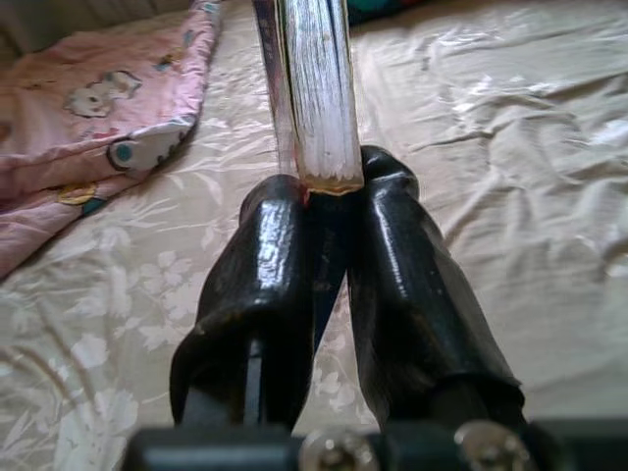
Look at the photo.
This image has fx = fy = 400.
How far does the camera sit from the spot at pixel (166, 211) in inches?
approx. 25.0 inches

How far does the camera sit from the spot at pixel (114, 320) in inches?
approx. 19.8 inches

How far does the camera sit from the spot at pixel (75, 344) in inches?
approx. 19.2 inches

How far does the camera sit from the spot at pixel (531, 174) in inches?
approx. 21.4 inches

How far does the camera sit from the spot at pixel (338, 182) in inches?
approx. 3.1 inches

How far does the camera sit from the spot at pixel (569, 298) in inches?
approx. 16.3 inches

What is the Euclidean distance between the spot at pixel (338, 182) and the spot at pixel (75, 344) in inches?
approx. 20.9 inches

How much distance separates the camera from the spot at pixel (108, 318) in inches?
approx. 20.0 inches

